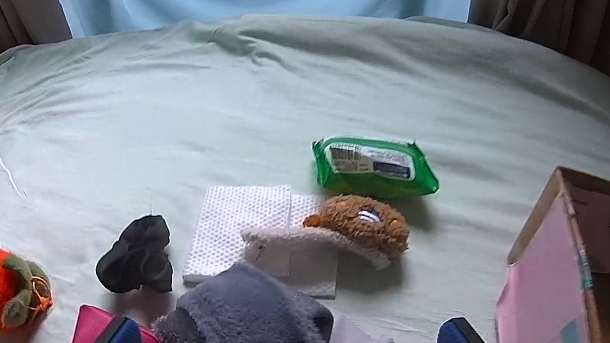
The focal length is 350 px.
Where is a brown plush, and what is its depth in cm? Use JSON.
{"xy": [370, 224], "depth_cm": 22.3}
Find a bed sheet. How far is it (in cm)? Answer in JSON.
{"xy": [37, 151], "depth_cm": 37.2}
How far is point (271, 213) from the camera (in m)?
0.28
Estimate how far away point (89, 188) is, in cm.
31.6
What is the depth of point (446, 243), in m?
0.25
